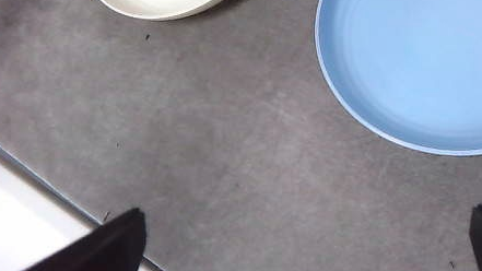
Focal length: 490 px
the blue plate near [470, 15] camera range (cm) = 35.6
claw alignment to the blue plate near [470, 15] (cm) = right by 11.6; up by 0.3
